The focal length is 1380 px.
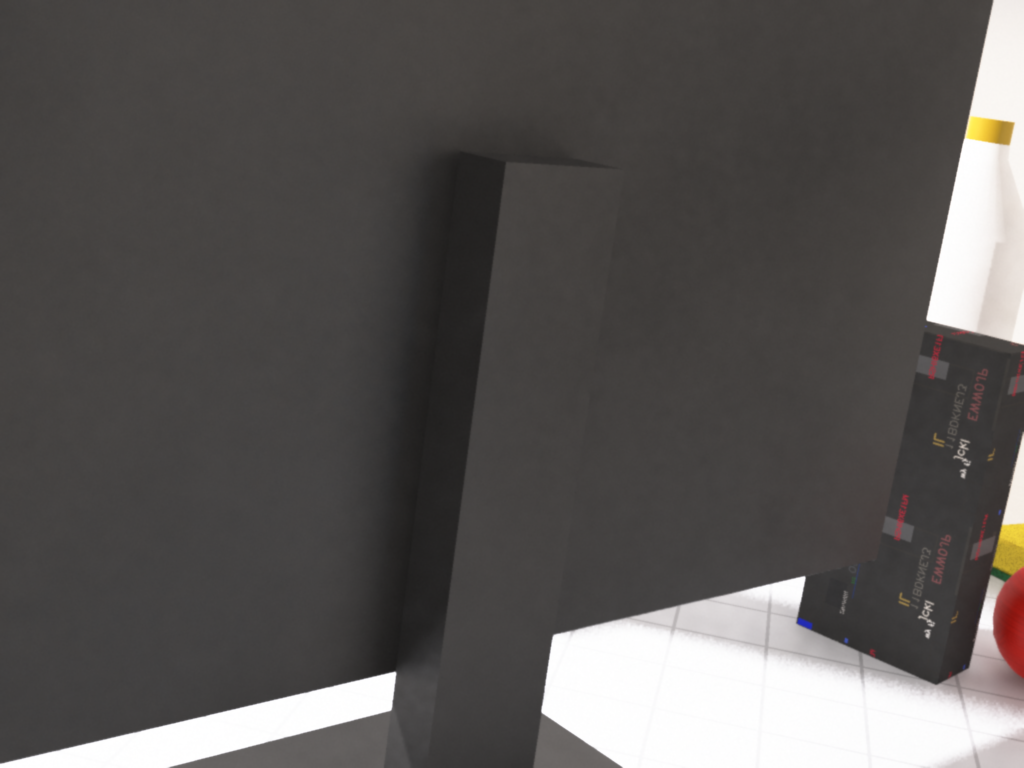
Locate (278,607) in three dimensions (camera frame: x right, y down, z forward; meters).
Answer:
(-0.081, 0.077, 0.478)

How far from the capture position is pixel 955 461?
762 mm

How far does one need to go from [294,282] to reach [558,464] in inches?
4.91

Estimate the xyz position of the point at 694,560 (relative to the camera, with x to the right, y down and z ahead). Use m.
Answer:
(0.082, 0.079, 0.622)

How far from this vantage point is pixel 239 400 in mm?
445

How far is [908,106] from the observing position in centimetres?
63.3

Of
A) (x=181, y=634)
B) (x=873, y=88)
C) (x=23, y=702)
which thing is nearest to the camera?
(x=23, y=702)

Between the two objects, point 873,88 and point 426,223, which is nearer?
point 426,223

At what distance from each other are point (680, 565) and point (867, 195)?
0.620ft

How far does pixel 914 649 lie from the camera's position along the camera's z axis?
2.587 ft

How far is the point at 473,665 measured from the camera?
0.510m

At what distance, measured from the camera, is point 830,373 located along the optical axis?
2.134 ft

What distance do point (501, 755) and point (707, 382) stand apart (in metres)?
0.179

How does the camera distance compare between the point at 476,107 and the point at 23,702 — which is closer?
the point at 23,702

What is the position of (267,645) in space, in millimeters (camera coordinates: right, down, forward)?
(-85, 91, 480)

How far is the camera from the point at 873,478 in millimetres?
699

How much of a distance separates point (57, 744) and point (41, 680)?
24 mm

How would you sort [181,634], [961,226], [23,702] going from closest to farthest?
[23,702] → [181,634] → [961,226]

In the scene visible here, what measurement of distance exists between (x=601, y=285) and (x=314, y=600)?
15.2 centimetres

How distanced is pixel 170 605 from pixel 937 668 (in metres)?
0.490

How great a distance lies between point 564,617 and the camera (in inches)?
22.66

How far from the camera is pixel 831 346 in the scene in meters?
0.645
